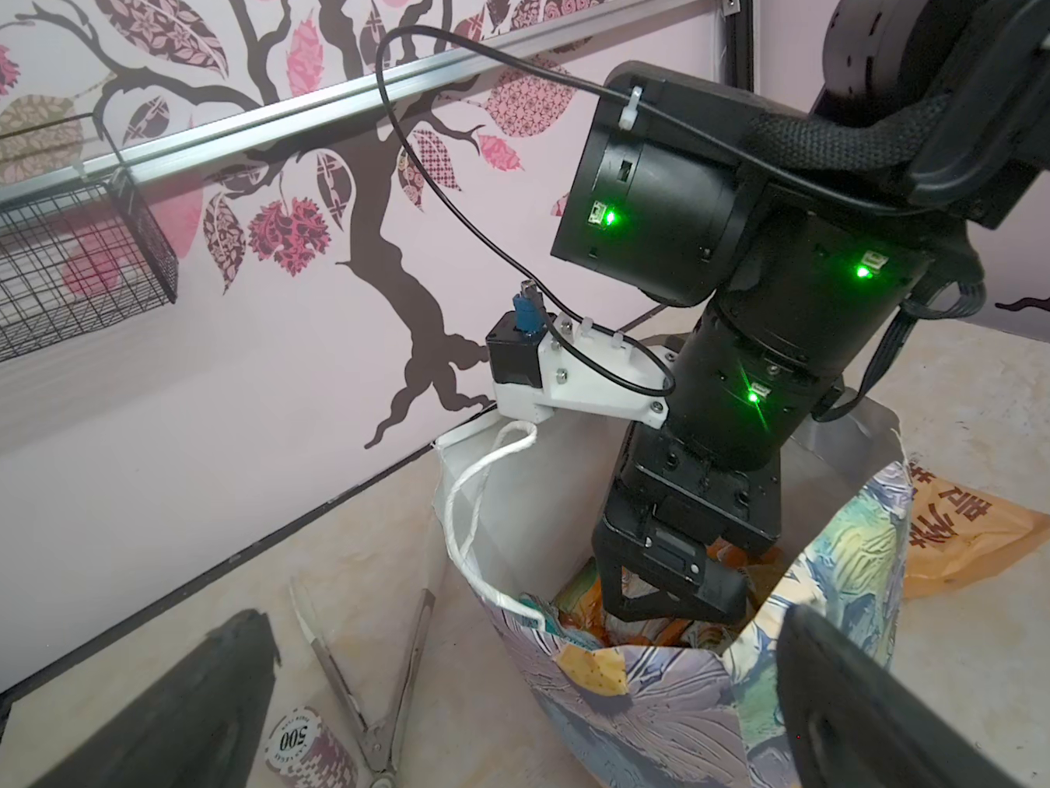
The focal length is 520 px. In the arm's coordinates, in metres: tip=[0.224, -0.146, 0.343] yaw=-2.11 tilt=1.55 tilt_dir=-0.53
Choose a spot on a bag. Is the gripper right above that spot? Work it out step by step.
Bag: pixel (662, 716)
Going straight down, the gripper lands: below the picture
Error right in the picture ≈ 0.024 m
Error up in the picture ≈ 0.048 m
Picture right, in the arm's axes = (cos(yaw), sin(yaw)) = (cos(-2.11), sin(-2.11)) = (-0.513, -0.858)
Picture up, in the arm's axes = (-sin(yaw), cos(yaw)) = (0.858, -0.513)
Move = error right · picture right + error up · picture up = 0.024 · (-0.513, -0.858) + 0.048 · (0.858, -0.513) = (0.029, -0.045) m
Goal = tip + move = (0.224, -0.146) + (0.029, -0.045) = (0.253, -0.191) m
Distance to move = √(0.029² + (-0.045)²) = 0.054 m
Lined up (within 0.02 m)? 0.054 ≥ 0.02, so no
